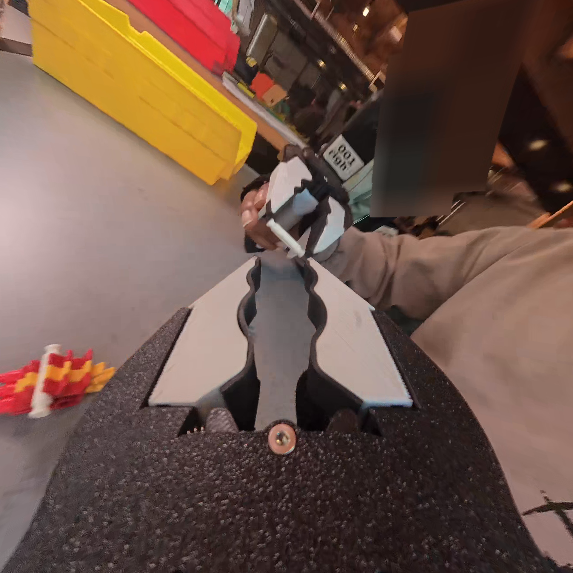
Query: What's the range from the camera to the surface at (466, 328)?
Options: 27 centimetres | 50 centimetres
Result: 27 centimetres
Query: Tell me the distance from the viewpoint to the surface at (281, 168).
Options: 35 centimetres | 19 centimetres
Result: 19 centimetres
Query: Tell me how far into the scene the surface at (212, 26) sits, measured from the camera.
Options: 24 centimetres | 52 centimetres
Result: 52 centimetres
Query: Is it the case that the surface at (318, 355) is closer to the camera than the surface at (28, 191)?
Options: Yes | No
Result: Yes
Query: Work out how far the surface at (341, 369) is from the camera's viewpoint.
Options: 7 centimetres | 4 centimetres | 12 centimetres | 22 centimetres
Result: 7 centimetres
